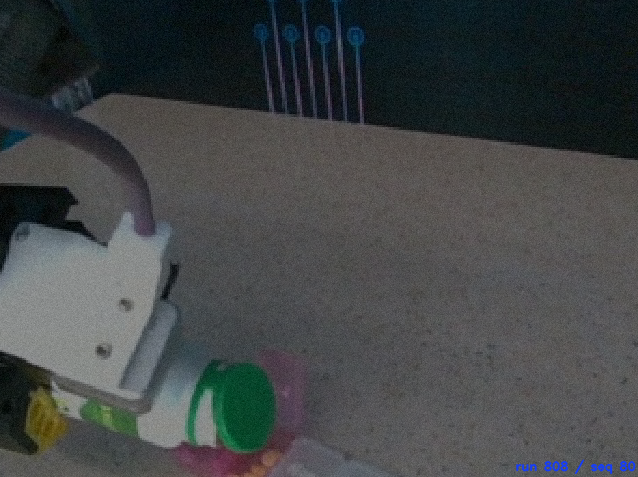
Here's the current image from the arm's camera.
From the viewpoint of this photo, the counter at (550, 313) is 16.8 inches away.
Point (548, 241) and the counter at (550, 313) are 3.2 inches apart.
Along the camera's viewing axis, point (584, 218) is 20.0 inches out.
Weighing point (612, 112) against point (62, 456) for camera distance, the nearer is point (62, 456).
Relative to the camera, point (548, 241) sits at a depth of 19.3 inches.
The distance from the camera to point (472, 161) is 23.8 inches.
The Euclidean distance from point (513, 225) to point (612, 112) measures 5.4 inches.
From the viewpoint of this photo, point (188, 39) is 30.4 inches away.
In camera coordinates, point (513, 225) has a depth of 20.1 inches.
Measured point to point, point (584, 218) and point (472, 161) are 4.8 inches apart.
